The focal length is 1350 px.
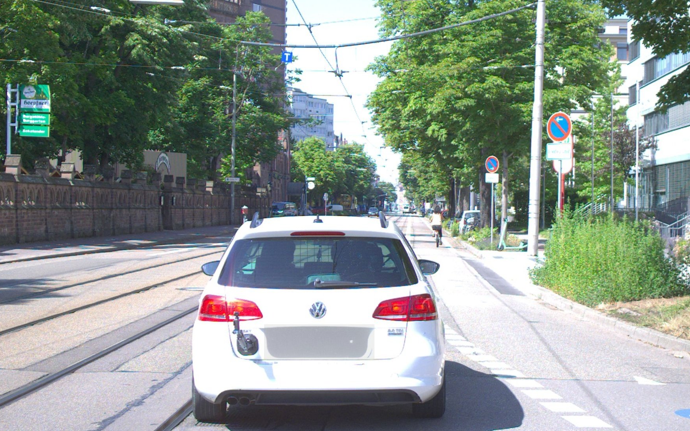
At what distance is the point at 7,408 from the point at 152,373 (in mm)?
2243

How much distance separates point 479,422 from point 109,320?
8780 mm

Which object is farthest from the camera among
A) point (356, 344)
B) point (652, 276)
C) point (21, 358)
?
point (652, 276)

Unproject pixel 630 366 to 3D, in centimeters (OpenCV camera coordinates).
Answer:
(285, 150, 1347)

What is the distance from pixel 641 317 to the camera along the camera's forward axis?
17966 millimetres

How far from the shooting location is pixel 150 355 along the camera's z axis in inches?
537

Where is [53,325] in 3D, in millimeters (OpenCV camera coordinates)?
(-3608, 1348, 16623)

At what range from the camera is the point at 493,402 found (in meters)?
10.7

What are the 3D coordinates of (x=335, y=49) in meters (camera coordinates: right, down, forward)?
(-0.29, -5.14, 41.93)

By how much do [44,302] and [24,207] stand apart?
2326 centimetres

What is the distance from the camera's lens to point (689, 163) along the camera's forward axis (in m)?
69.6

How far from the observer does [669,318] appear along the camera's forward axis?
17.2m

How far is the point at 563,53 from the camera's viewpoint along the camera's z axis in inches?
1972

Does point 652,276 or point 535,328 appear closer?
point 535,328

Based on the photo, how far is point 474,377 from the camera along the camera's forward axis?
12.1 meters

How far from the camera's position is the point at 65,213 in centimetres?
4816

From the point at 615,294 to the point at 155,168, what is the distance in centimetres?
4970

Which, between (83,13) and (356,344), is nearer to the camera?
(356,344)

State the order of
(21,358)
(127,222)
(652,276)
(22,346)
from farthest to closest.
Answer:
1. (127,222)
2. (652,276)
3. (22,346)
4. (21,358)

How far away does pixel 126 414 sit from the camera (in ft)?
32.2

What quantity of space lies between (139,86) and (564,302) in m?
46.1

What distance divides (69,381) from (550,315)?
404 inches

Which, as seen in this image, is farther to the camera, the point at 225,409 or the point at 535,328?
the point at 535,328
